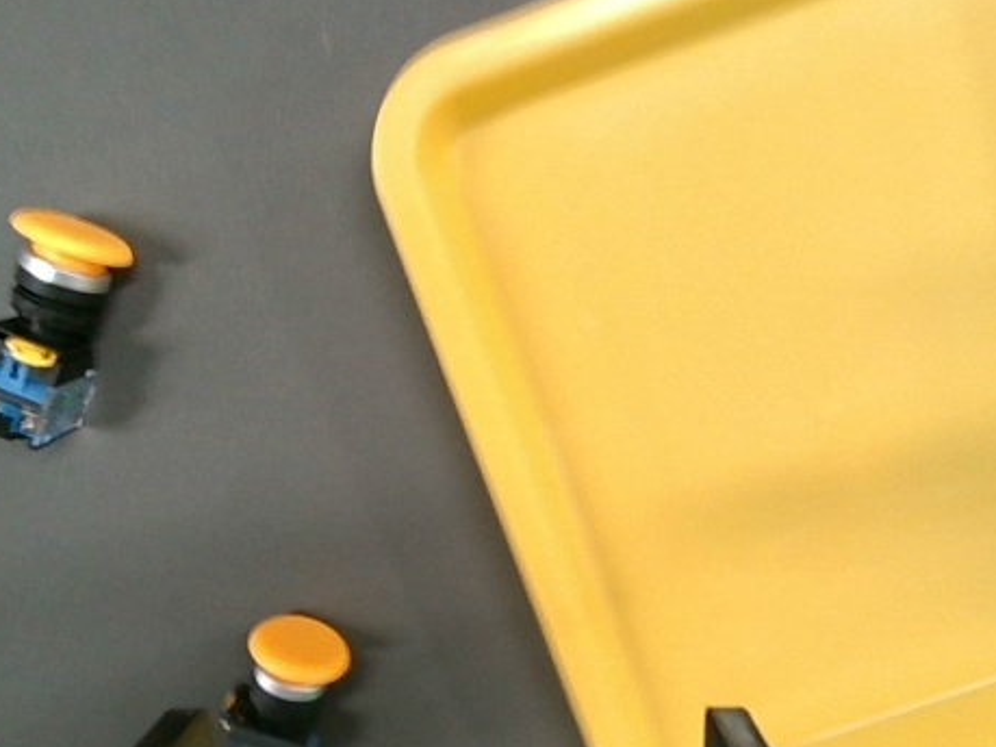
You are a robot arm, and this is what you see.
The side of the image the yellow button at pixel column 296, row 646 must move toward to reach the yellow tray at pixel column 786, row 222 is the right.
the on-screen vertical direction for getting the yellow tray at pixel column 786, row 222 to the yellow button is down
